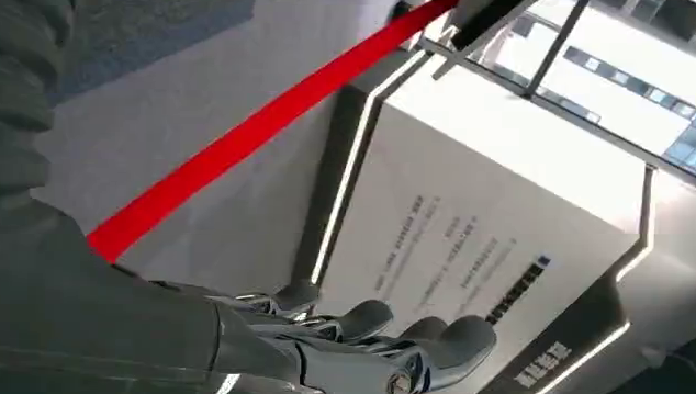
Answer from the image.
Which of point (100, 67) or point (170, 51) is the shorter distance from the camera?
point (100, 67)
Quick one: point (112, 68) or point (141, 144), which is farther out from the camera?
point (141, 144)
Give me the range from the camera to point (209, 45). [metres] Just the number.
1.83
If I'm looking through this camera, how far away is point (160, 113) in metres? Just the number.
1.79
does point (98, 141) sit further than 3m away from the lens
no
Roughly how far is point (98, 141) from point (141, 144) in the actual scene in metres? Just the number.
0.20
